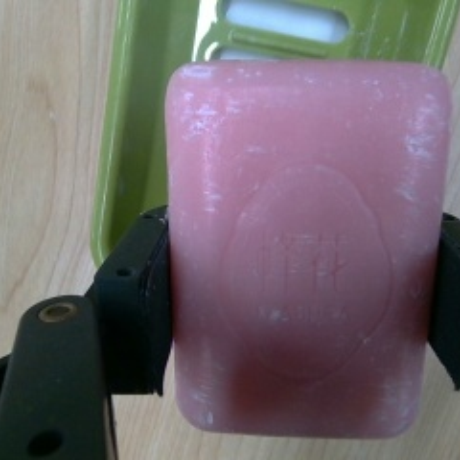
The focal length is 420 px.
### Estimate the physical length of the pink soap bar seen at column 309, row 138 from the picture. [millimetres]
71

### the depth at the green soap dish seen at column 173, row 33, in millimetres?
141

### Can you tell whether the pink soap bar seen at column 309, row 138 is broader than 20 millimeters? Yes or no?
Yes.

